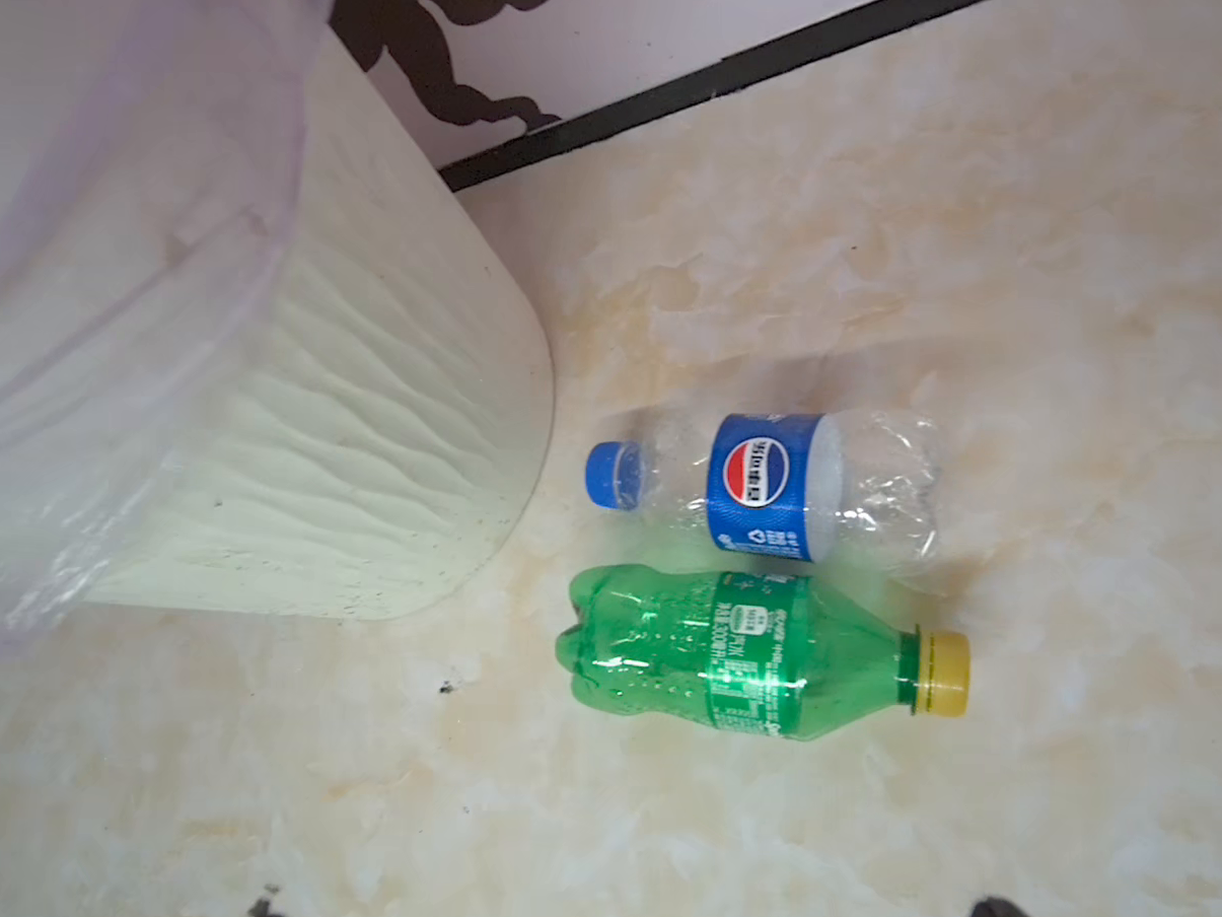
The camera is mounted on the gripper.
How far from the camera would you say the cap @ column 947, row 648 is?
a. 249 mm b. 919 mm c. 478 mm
a.
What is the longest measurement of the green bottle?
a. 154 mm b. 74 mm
a.
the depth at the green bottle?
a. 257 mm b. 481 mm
a.
